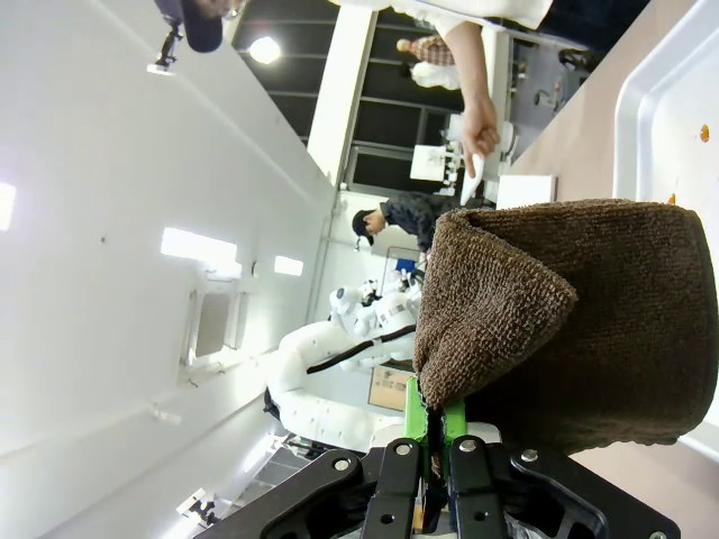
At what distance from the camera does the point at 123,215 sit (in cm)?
196.8

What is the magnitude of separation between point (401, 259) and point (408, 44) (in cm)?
317.2

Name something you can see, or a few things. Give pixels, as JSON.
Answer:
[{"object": "brown cloth", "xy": [562, 314]}]

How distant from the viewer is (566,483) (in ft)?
0.256

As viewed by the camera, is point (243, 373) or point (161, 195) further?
point (243, 373)

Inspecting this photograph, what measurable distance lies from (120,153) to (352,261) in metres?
4.717

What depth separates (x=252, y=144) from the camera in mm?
3370

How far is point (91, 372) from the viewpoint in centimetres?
185.3

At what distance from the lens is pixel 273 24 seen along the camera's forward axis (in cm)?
590.0

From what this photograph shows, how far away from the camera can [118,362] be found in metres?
2.083

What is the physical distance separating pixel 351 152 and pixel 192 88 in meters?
4.583

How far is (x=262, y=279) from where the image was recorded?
413.1 centimetres

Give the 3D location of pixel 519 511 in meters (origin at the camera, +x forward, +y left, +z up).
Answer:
(0.088, -0.043, -0.059)

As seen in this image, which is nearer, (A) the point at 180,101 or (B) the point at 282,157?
(A) the point at 180,101

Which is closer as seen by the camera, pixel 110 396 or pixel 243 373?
pixel 110 396

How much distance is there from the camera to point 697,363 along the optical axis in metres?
0.101

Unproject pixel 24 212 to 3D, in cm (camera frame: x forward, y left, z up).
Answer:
(129.8, 136.9, 28.6)

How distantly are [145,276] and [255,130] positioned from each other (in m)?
1.763
